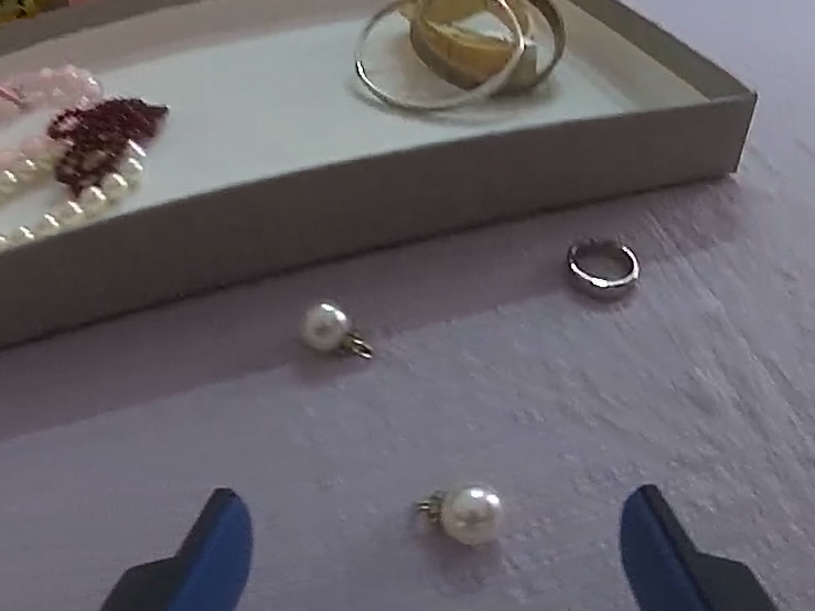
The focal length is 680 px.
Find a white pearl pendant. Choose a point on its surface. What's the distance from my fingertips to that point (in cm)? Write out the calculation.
Where the fingertips would meet: at (437, 510), depth ≈ 13.1 cm
White pearl pendant: at (469, 511), depth ≈ 13.4 cm
Ahead = object depth - fingertip depth = 13.4 - 13.1 = 0.3 cm
Right of the fingertips ≈ 0.6 cm
Down from the fingertips ≈ 0.1 cm
Distance = √(ahead² + right² + down²) = √(0.3² + 0.6² + 0.1²) = 0.7 cm
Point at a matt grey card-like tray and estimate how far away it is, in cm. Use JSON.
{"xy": [235, 73], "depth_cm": 27.9}
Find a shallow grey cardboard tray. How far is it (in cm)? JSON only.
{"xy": [143, 257], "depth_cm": 16.6}
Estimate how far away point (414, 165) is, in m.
0.178
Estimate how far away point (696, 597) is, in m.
0.081
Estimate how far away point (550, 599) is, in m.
0.130
